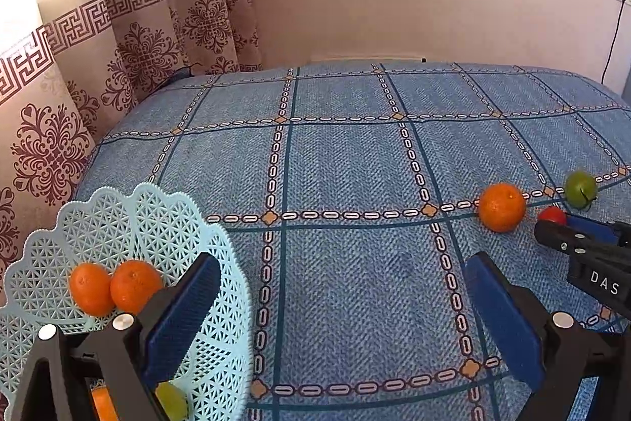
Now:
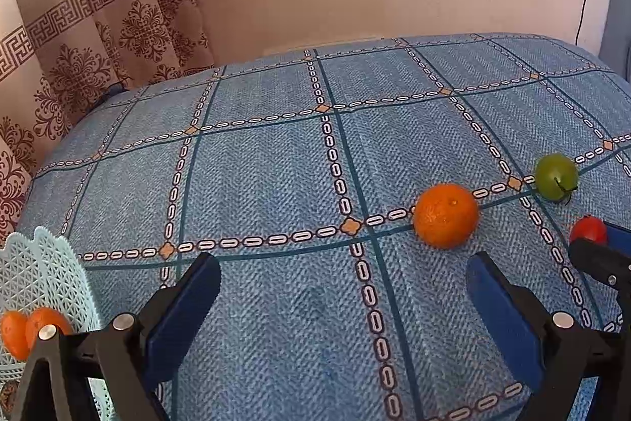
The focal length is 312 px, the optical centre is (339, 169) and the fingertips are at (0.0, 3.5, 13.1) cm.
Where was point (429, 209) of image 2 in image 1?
[492, 199]
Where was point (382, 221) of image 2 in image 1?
[453, 208]
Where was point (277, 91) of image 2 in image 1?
[355, 96]
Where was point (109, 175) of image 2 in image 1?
[196, 148]
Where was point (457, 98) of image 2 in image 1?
[505, 121]
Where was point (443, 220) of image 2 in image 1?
[503, 208]
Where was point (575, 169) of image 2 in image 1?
[595, 186]
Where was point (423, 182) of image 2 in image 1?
[482, 183]
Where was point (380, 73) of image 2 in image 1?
[442, 93]
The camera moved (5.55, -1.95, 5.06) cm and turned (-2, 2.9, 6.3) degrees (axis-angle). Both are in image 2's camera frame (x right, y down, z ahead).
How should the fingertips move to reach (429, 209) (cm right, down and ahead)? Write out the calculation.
Same point in image 1: (492, 199)
Lens distortion: too large to triangulate
Estimated depth ≈ 16.9 cm
Right of the camera ≈ 5.0 cm
Down from the camera ≈ 2.3 cm
Offset = (right, down, depth) − fingertips = (5.0, 2.3, 16.9) − (0.0, 3.5, 13.1) = (5.0, -1.2, 3.8) cm
Between the fingers? no
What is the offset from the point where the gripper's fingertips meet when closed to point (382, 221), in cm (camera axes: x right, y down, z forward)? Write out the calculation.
Same point in image 1: (453, 208)
Lens distortion: too large to triangulate
Estimated depth ≈ 19.6 cm
Right of the camera = (x − centre x) × depth / focal length = (382 − 339) × 19.6 / 312 = 2.7 cm
Down from the camera = (y − centre y) × depth / focal length = (221 − 169) × 19.6 / 312 = 3.3 cm
Offset = (right, down, depth) − fingertips = (2.7, 3.3, 19.6) − (0.0, 3.5, 13.1) = (2.7, -0.2, 6.5) cm
Between the fingers? no
